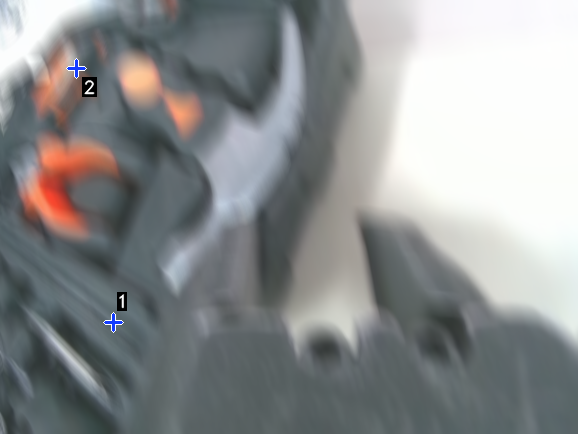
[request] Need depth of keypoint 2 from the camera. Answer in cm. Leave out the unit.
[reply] 20.7
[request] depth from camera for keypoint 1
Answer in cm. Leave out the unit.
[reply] 13.5
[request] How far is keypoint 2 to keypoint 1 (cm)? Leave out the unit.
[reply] 15.7
